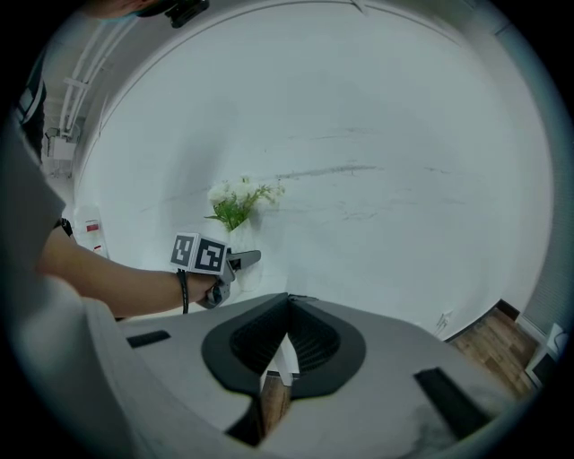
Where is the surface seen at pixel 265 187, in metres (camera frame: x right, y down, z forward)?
(-0.066, -0.115, 0.394)

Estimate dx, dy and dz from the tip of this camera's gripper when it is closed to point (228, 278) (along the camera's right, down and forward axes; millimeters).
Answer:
(-114, 54, 149)

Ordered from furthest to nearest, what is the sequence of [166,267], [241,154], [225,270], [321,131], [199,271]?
[166,267] > [241,154] > [321,131] > [225,270] > [199,271]

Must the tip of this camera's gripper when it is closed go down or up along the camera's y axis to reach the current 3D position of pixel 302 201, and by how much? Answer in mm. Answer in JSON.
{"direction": "up", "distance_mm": 125}

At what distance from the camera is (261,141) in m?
0.38

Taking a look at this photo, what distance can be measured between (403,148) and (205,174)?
0.66 meters

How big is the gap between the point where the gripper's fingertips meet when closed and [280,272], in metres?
0.33

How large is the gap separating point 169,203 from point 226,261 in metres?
0.46

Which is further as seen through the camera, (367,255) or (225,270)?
(367,255)

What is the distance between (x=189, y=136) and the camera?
0.41 m

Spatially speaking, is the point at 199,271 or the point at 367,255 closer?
the point at 199,271

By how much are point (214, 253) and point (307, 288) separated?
313mm

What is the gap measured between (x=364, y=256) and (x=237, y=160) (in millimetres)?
500

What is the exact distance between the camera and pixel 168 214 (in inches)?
18.48

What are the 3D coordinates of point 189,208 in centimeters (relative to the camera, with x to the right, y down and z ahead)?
(-36.6, -6.7, 44.4)

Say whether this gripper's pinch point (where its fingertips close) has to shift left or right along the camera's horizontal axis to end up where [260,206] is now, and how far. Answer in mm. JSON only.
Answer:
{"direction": "left", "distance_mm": 74}

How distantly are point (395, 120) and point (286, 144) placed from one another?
1.238 feet

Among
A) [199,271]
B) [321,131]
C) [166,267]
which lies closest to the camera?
[199,271]

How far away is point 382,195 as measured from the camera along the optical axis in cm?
34.8

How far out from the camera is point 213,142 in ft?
1.31

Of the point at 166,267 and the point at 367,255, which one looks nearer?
the point at 367,255

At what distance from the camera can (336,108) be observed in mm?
328

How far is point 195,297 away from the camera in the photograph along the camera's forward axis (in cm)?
21.7

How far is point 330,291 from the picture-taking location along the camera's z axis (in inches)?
16.05

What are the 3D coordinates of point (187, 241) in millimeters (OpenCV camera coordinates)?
(-169, 26, 200)

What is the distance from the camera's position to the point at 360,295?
395 millimetres

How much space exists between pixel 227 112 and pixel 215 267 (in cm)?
51.2
